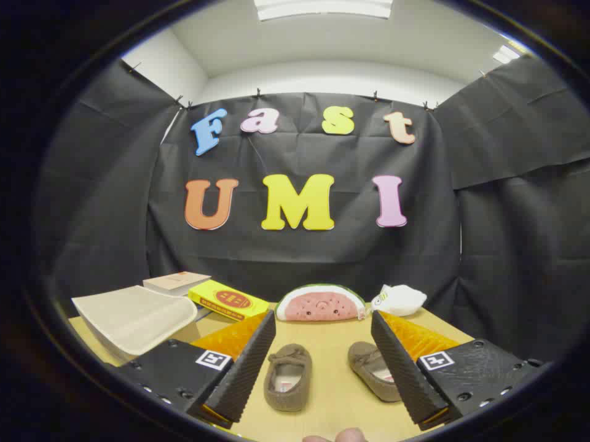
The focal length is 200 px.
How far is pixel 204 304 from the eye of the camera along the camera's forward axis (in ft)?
1.789

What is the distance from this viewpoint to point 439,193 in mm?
854

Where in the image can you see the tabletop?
[331, 402]

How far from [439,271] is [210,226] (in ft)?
4.102

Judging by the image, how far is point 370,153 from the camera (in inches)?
38.06

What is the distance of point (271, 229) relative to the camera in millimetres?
966

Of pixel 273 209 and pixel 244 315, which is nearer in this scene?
pixel 244 315

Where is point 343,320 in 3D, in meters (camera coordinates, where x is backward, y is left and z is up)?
(-0.584, -0.152, -0.392)

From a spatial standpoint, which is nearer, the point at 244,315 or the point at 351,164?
the point at 244,315

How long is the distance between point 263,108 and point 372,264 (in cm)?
125.3

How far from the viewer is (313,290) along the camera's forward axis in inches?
23.95

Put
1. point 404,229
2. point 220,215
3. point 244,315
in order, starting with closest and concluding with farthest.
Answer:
point 244,315
point 404,229
point 220,215

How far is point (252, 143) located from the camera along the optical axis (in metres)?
1.042

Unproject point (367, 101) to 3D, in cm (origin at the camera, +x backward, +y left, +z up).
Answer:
(-100.9, -43.1, 91.6)

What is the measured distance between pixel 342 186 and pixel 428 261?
2.102 ft

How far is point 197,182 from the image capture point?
104.3 cm

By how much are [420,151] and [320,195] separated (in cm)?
66.2

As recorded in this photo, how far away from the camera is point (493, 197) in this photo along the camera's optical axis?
567mm
